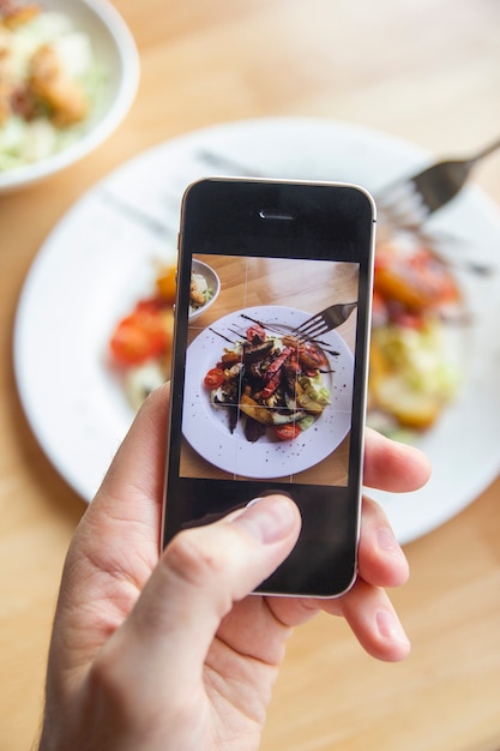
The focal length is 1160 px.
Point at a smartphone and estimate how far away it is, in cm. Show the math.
Position in the image: (275, 365)
Opposite edges: (267, 181), (278, 592)
Span in the image = sqrt((278 - 267)^2 + (592 - 181)^2) = 411 px
Real span ≈ 12.3 cm
Depth = focal length * real span / span in the image = 1160 * 12.3 / 411 = 34.7 cm
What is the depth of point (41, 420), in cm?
45.2
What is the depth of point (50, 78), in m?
0.502
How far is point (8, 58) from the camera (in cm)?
51.0
